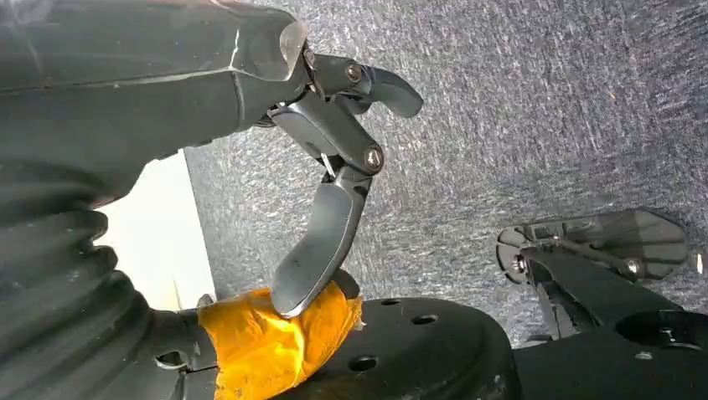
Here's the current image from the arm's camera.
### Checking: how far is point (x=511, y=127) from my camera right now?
56.9 cm.

